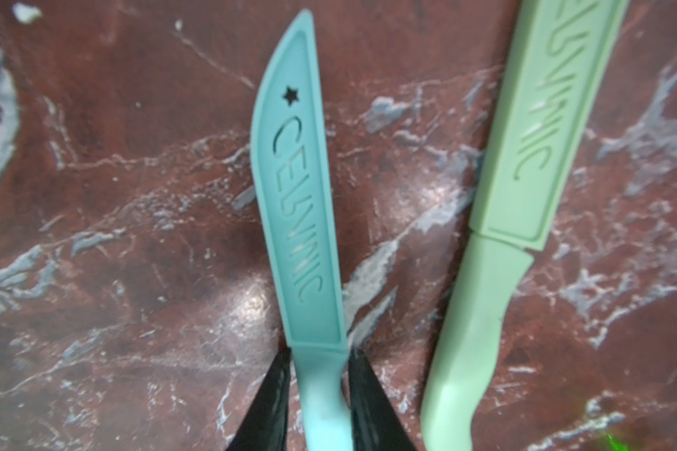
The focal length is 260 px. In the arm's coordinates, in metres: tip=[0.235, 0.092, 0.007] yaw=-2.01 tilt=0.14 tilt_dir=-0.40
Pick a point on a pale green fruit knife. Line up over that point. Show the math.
Pale green fruit knife: pixel (568, 25)
Where the gripper would land: (318, 363)
Error right in the picture ~ 0.054 m
Error up in the picture ~ 0.097 m
Picture right, in the arm's axes = (cos(yaw), sin(yaw)) = (cos(-2.01), sin(-2.01)) = (-0.425, -0.905)
Picture up, in the arm's axes = (-sin(yaw), cos(yaw)) = (0.905, -0.425)
Move = error right * picture right + error up * picture up = 0.054 * (-0.425, -0.905) + 0.097 * (0.905, -0.425) = (0.065, -0.090) m
Goal = tip + move = (0.235, 0.092) + (0.065, -0.090) = (0.300, 0.002) m
Distance to move = sqrt(0.065**2 + (-0.090)**2) = 0.111 m
Lined up already (within 0.02 m)? 0.111 >= 0.02, so no
